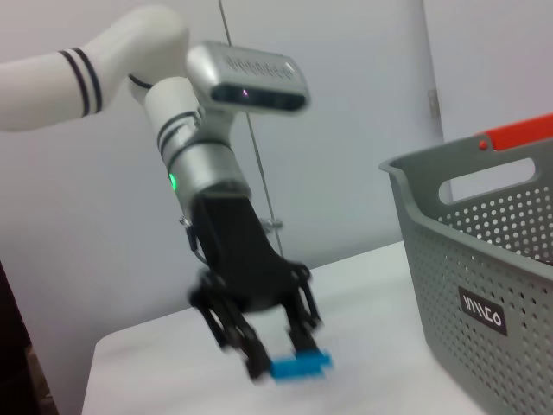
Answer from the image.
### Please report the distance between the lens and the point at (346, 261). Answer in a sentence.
The estimated depth of the point at (346, 261) from the camera is 83.1 centimeters.

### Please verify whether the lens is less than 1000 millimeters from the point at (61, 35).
yes

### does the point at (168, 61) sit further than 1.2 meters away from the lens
no

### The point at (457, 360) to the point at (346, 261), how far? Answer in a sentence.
Measured point to point, the point at (457, 360) and the point at (346, 261) are 38.9 centimeters apart.

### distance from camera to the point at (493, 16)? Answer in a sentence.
The z-distance from the camera to the point at (493, 16) is 76.2 centimeters.

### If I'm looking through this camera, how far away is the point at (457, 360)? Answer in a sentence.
The point at (457, 360) has a depth from the camera of 44.7 centimeters.

